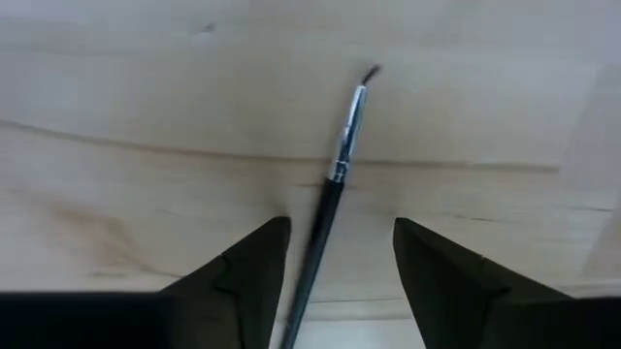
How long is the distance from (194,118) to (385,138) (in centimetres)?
5.6

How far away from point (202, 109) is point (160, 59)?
0.016 m

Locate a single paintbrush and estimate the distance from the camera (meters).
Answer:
(334,184), 0.102 meters

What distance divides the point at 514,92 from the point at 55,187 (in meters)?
0.141

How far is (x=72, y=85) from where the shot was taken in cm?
8.2

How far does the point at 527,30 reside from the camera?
0.087m

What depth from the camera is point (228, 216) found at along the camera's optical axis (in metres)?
0.103

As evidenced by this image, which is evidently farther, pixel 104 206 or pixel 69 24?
pixel 104 206

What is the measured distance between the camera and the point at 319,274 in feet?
0.386

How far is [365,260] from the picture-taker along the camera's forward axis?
0.383 ft

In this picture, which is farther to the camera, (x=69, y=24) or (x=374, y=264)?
(x=374, y=264)

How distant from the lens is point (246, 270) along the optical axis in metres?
0.068

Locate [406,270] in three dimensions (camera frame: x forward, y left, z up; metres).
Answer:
(0.093, -0.028, -0.028)

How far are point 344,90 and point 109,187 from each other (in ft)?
0.250

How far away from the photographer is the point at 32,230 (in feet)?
0.324

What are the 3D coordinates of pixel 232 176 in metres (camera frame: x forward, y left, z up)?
(0.098, 0.024, 0.000)

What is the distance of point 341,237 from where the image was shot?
11.1 centimetres

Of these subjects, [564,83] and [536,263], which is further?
[536,263]
